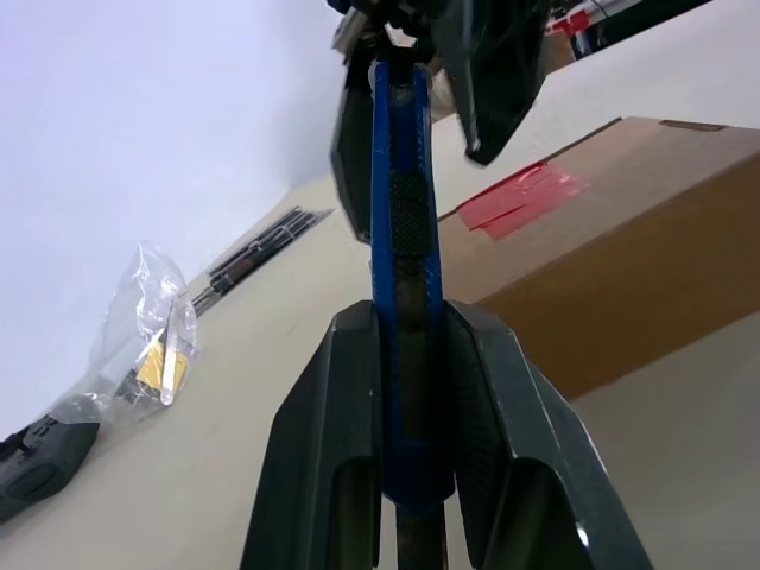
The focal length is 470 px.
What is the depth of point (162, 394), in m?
0.415
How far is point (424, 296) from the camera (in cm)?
9.1
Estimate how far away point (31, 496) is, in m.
0.368
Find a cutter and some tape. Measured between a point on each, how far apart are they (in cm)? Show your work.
Cutter: pixel (397, 239), depth: about 9.7 cm
Tape: pixel (515, 196), depth: about 23.2 cm
Offset in the image plane: about 7.3 cm
Depth offset = 23.2 - 9.7 = 13.5 cm
Straight-line distance = sqrt(offset in the image plane^2 + depth offset^2) = sqrt(7.3^2 + 13.5^2) = 15.3 cm
